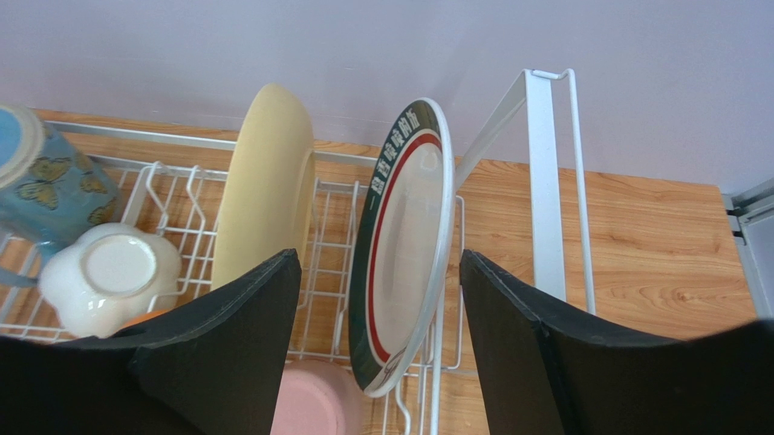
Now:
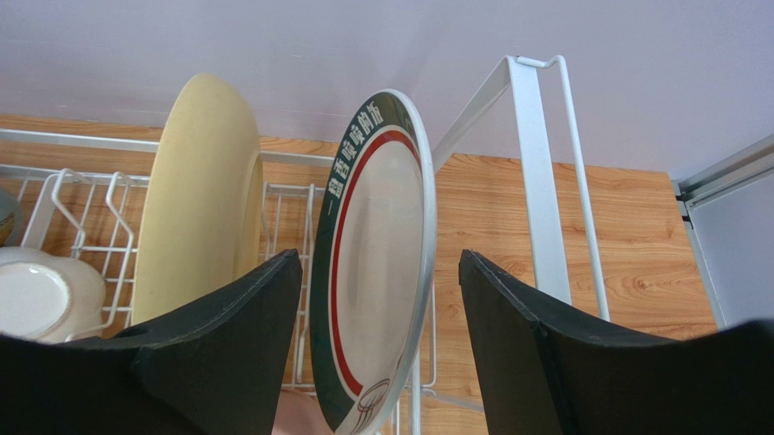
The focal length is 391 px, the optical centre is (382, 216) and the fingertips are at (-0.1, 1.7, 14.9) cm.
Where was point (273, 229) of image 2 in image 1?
[321, 222]
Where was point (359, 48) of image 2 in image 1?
[403, 63]
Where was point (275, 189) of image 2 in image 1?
[325, 185]
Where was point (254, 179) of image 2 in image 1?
[306, 174]
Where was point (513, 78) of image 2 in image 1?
[528, 89]
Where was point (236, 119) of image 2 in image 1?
[296, 122]
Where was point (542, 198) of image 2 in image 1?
[545, 203]
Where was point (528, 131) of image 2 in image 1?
[538, 139]
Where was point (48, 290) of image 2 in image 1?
[140, 258]
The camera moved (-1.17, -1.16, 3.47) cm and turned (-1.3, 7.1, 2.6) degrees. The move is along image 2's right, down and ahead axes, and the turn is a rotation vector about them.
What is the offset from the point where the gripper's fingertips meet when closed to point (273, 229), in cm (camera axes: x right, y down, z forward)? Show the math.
Same point in image 1: (321, 222)
Lens distortion: small
With the camera's turn undone = (321, 222) rotated by (1.3, -7.1, -2.6) degrees = (270, 217)
Disparity in y = 217 - 229 = -12 px
Pixels from centre = 217 - 216 = 1 px
Depth = (focal length · move down - pixels from centre · move ahead) / disparity = (391 · (-1.16) - 1 · 3.47) / (-12) = (-453.56 - 3.47) / (-12) = -457.03 / (-12) = 38.1 cm
Right of the camera = (x - centre x) · depth / focal length = (273 - 382) · 38.1 / 391 = -10.6 cm
Down from the camera = (y - centre y) · depth / focal length = (229 - 216) · 38.1 / 391 = 1.3 cm
From the fingertips = (right, down, depth) - fingertips = (-10.6, 1.3, 38.1) - (-0.1, 1.7, 14.9) = (-10.5, -0.4, 23.2) cm
Between the fingers? no
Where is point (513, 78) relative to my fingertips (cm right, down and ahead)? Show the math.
Same point in image 1: (528, 89)
Lens distortion: small
With the camera's turn undone = (528, 89) rotated by (1.3, -7.1, -2.6) degrees = (470, 79)
Disparity in x = 470 - 513 = -43 px
Pixels from centre = 470 - 382 = 88 px
Depth = (focal length · move right - pixels from centre · move ahead) / disparity = (391 · (-1.17) - 88 · 3.47) / (-43) = (-457.47 - 305.36) / (-43) = -762.83 / (-43) = 17.7 cm
Right of the camera = (x - centre x) · depth / focal length = (513 - 382) · 17.7 / 391 = 5.9 cm
Down from the camera = (y - centre y) · depth / focal length = (78 - 216) · 17.7 / 391 = -6.2 cm
From the fingertips = (right, down, depth) - fingertips = (5.9, -6.2, 17.7) - (-0.1, 1.7, 14.9) = (6.0, -7.9, 2.8) cm
Between the fingers? no
